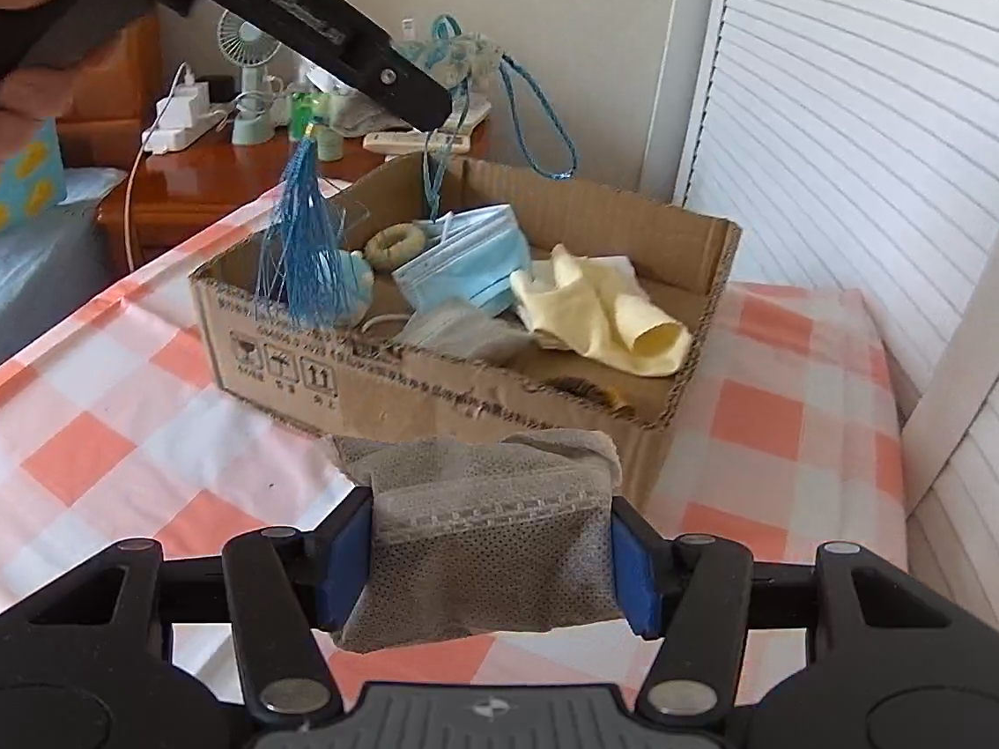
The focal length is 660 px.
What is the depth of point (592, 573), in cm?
11.9
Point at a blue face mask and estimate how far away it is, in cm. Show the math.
Position in the image: (470, 256)
Opposite edges: (393, 279), (529, 253)
Size in pixels = sqrt((529 - 393)^2 + (279 - 253)^2) = 138 px
Physical size ≈ 8.7 cm
Distance = focal length * physical size / size in pixels = 660 * 8.7 / 138 = 41.6 cm
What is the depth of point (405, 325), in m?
0.377
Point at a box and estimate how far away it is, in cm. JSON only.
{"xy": [319, 380], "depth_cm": 31.4}
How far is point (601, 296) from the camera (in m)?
0.396
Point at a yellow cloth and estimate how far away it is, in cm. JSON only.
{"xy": [588, 308], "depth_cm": 38.1}
